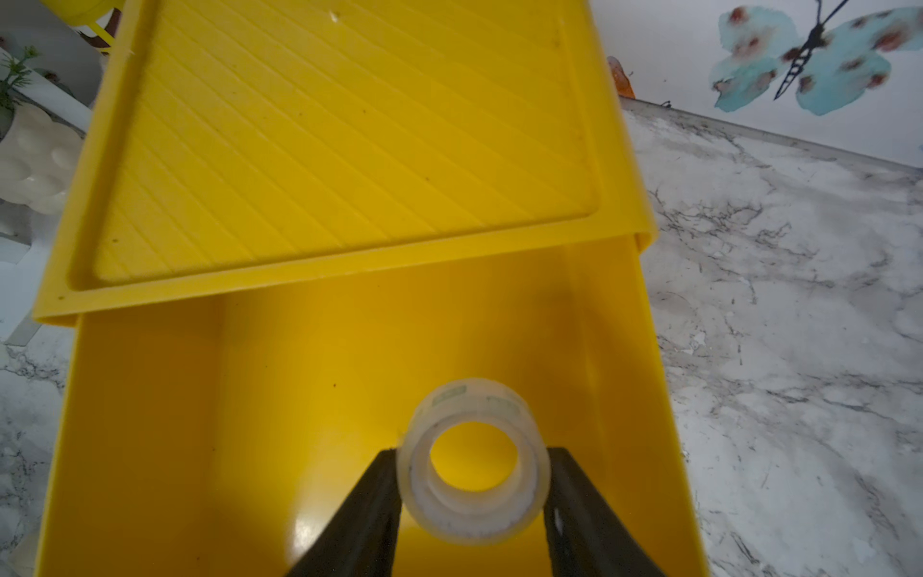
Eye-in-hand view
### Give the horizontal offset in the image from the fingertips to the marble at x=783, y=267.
Taken left-right from the claw, the marble at x=783, y=267 is located 28.9 cm to the right.

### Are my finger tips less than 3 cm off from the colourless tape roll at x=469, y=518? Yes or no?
yes

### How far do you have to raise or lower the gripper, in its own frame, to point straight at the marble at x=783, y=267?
In the tool frame, the vertical correction needed to align with the marble at x=783, y=267 is 2.9 cm down.

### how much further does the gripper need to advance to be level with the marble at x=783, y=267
The fingertips would draw level with the marble at x=783, y=267 after a forward move of 21.0 cm.

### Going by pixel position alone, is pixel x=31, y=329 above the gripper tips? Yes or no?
Yes.

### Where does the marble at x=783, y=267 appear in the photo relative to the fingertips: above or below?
The marble at x=783, y=267 appears above the fingertips in the photo.

